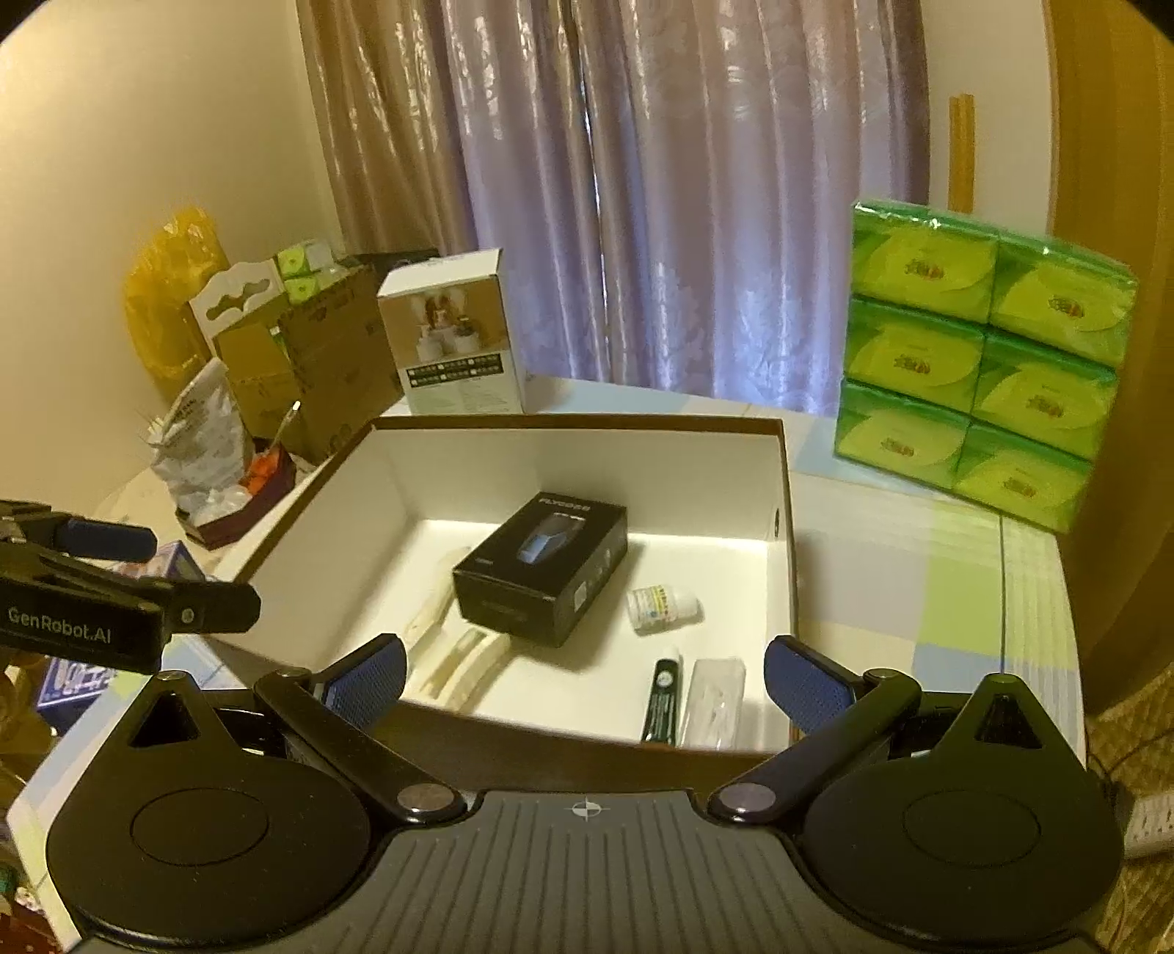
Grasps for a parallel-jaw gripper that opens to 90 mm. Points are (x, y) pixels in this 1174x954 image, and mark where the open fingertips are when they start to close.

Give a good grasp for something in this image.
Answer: [[671, 580], [685, 650]]

